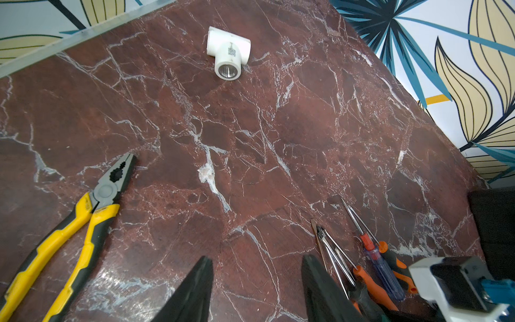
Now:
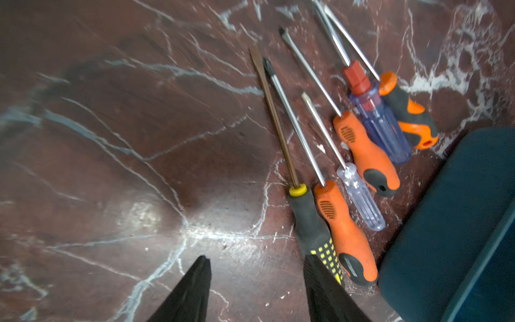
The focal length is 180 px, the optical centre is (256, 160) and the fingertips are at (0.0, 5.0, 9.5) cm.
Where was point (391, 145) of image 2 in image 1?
[390, 284]
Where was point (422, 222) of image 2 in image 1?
out of view
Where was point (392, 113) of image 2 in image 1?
[387, 264]
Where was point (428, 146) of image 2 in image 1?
[415, 292]
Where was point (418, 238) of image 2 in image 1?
out of view
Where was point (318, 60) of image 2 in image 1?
[347, 228]
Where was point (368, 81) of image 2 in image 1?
[372, 244]
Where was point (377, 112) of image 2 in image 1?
[379, 261]
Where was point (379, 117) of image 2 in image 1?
[380, 264]
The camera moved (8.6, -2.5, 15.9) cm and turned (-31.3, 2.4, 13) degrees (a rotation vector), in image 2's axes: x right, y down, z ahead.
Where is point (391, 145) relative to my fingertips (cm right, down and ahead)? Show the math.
Same point in image 1: (390, 284)
Lens distortion: small, but non-square pixels can throw off triangulation
Estimated depth: about 15.4 cm
Right of the camera = (x - centre x) * depth / focal length = (391 - 256) * 15.4 / 180 = 11.6 cm
Down from the camera = (y - centre y) * depth / focal length = (145 - 160) * 15.4 / 180 = -1.3 cm
From the fingertips = (right, down, depth) - fingertips = (11.6, -1.3, 15.4) - (0.0, 5.0, 9.5) = (11.6, -6.3, 5.9) cm
Between the fingers? no
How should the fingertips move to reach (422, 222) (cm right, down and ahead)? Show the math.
Same point in image 1: out of view, so can't triangulate
Estimated depth: about 18.9 cm
Right of the camera: about 17.4 cm
Down from the camera: about 6.1 cm
From the fingertips = (right, down, depth) - fingertips = (17.4, 6.1, 18.9) - (0.0, 5.0, 9.5) = (17.4, 1.1, 9.4) cm
Between the fingers? no
